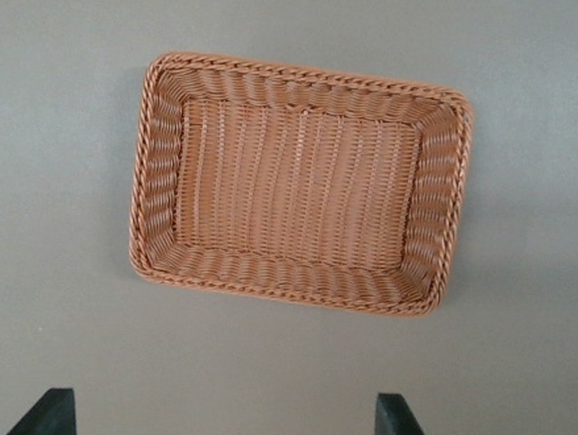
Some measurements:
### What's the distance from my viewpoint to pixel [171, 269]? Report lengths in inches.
22.0 in.

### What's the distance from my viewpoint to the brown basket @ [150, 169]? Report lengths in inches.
21.3 in.

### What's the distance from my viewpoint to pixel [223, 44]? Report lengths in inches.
22.7 in.

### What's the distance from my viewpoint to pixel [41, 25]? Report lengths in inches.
22.4 in.

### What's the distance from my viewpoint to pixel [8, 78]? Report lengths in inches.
22.5 in.

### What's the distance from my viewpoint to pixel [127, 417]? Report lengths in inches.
24.2 in.

